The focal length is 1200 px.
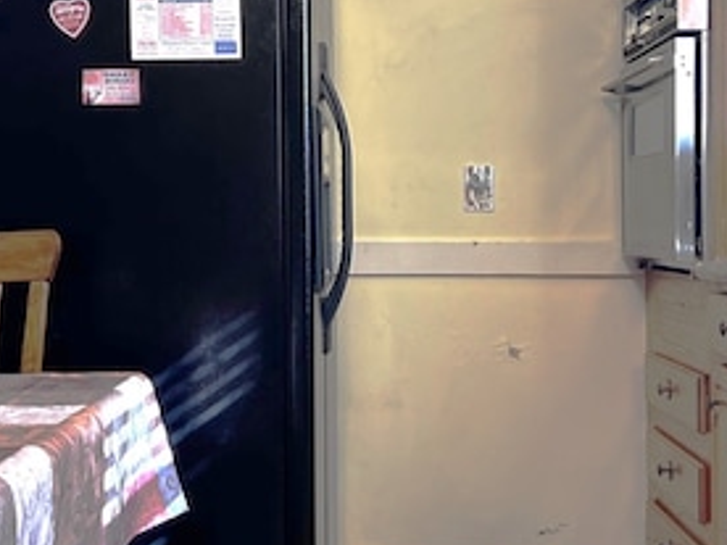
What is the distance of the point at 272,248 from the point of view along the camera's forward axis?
2274mm

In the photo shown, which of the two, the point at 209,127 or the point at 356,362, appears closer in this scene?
the point at 209,127

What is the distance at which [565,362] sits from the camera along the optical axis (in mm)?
3276

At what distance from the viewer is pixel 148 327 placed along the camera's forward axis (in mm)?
2280

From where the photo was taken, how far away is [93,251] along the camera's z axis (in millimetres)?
2281

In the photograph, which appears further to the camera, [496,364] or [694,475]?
[496,364]

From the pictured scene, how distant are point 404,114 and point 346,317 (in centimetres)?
58

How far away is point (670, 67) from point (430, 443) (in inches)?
48.5

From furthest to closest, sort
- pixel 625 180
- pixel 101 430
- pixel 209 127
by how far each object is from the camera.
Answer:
pixel 625 180 > pixel 209 127 > pixel 101 430

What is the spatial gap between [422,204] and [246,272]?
3.57 ft

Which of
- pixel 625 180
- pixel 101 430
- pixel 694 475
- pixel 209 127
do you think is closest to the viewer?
pixel 101 430

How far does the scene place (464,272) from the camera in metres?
3.26

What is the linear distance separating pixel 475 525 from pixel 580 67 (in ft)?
4.21

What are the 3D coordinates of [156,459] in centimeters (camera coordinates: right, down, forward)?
(-24, 21, 141)

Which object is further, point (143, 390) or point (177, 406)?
point (177, 406)

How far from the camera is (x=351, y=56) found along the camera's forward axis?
327cm

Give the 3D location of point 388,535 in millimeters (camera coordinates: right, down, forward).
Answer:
(69, 711, 3303)

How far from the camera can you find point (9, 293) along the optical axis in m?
2.32

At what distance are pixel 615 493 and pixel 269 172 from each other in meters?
1.56

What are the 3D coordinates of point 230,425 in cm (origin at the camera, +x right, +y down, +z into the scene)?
(-25, 29, 229)

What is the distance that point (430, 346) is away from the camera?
3.28 meters

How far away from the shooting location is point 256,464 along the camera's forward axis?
7.53 feet

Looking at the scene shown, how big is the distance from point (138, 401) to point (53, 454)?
349mm
